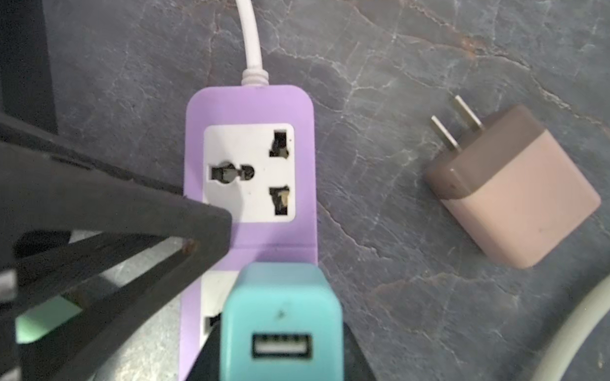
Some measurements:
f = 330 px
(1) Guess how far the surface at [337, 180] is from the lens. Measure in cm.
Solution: approx. 15.4 centimetres
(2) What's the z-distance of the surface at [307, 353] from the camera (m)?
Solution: approx. 0.073 metres
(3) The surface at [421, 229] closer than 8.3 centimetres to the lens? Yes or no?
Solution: no
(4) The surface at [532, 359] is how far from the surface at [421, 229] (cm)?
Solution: approx. 6.4 centimetres
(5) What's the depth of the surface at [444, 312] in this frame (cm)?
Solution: approx. 15.3 centimetres
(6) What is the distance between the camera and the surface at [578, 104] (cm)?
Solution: approx. 16.0 centimetres
